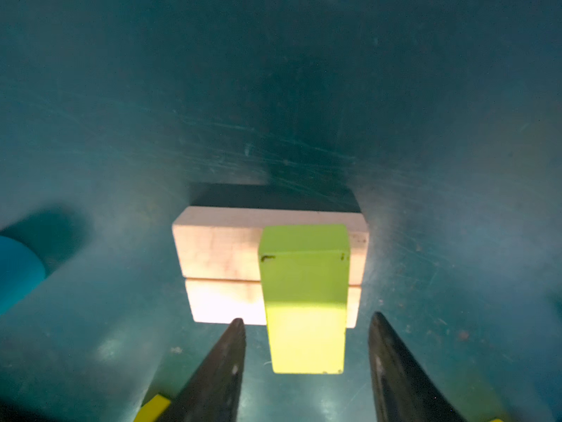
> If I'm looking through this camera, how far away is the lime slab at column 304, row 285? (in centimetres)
~8.0 cm
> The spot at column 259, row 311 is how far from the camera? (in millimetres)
~108 mm
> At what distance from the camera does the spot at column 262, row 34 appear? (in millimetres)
~73 mm
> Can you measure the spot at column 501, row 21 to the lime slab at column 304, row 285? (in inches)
~3.9 in
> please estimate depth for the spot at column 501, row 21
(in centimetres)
~6.3 cm
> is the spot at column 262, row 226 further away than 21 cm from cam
no
